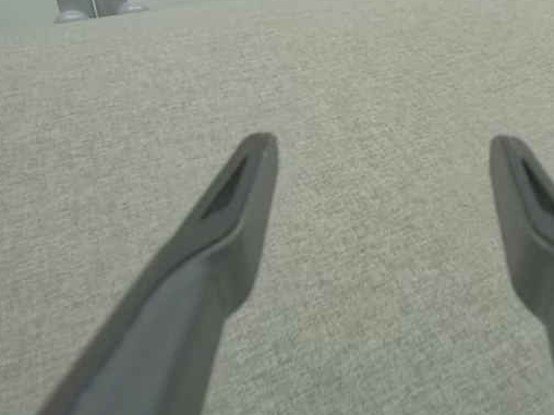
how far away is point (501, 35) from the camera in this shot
30.4 centimetres
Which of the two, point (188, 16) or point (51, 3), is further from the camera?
point (51, 3)
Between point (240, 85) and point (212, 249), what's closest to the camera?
point (212, 249)
